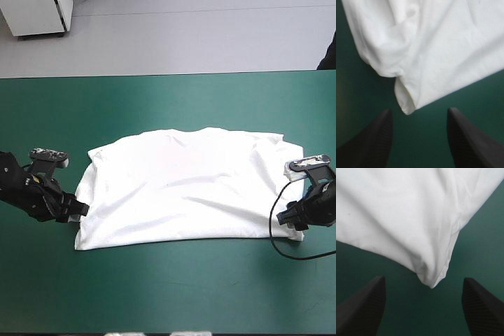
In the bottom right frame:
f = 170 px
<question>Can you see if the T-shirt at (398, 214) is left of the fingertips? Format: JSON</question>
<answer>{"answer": true}</answer>
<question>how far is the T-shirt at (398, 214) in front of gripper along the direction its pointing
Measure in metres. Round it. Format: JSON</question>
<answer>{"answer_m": 0.09}</answer>
